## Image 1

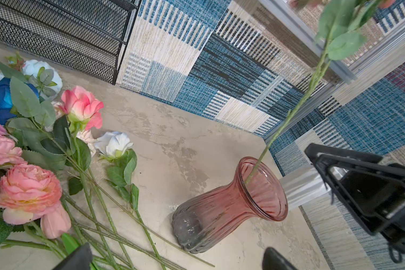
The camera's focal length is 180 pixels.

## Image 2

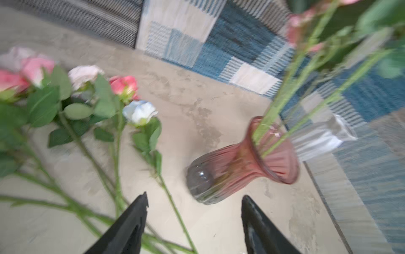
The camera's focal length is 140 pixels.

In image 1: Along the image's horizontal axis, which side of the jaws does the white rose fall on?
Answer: left
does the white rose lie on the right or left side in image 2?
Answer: left
